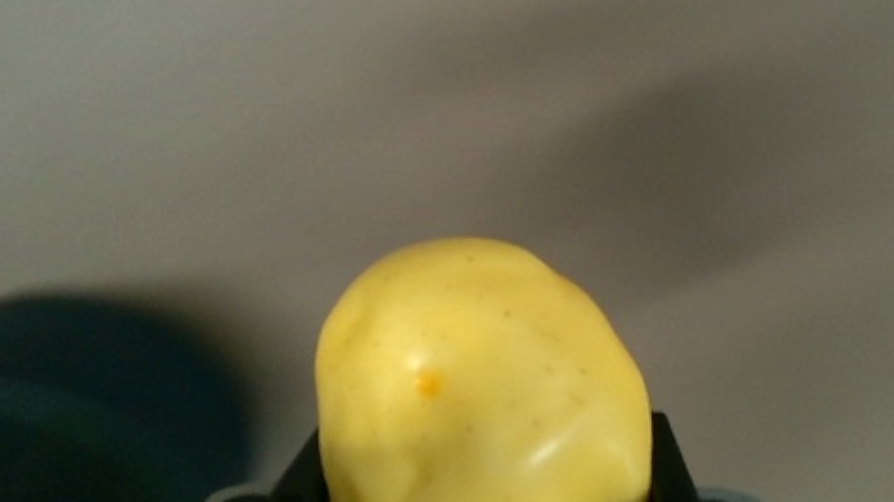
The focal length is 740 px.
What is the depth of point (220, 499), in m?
0.12
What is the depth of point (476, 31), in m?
0.30
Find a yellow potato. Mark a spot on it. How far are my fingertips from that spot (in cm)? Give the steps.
Where the fingertips would meet: pixel (502, 448), depth ≈ 16.4 cm
Yellow potato: pixel (483, 410), depth ≈ 11.4 cm
Ahead = object depth - fingertip depth = 11.4 - 16.4 = -5.0 cm
Right of the fingertips ≈ 0.0 cm
Down from the fingertips ≈ -2.4 cm
Straight-line distance = sqrt(ahead^2 + right^2 + down^2) = sqrt((-5.0)^2 + 0.0^2 + (-2.4)^2) = 5.5 cm
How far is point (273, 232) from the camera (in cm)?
31.4
